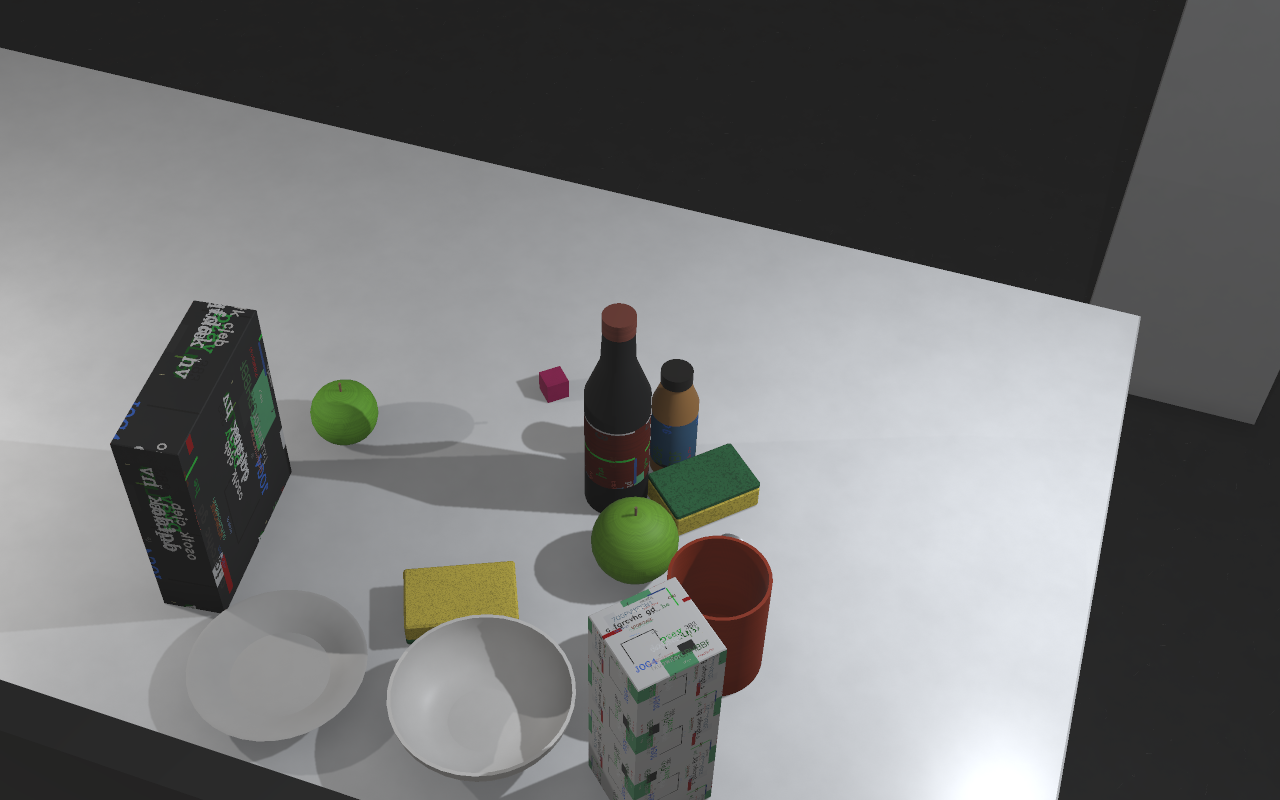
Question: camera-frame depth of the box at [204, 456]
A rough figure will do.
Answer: I'd estimate 1.3 meters.

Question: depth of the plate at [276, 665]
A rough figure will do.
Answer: I'd estimate 1.3 meters.

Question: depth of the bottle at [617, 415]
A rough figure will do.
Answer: I'd estimate 1.3 meters.

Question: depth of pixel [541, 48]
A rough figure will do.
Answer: I'd estimate 3.6 meters.

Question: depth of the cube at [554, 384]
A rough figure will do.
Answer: I'd estimate 1.5 meters.

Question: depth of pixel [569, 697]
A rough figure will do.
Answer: I'd estimate 1.3 meters.

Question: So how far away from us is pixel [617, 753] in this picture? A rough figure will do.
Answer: 1.2 meters.

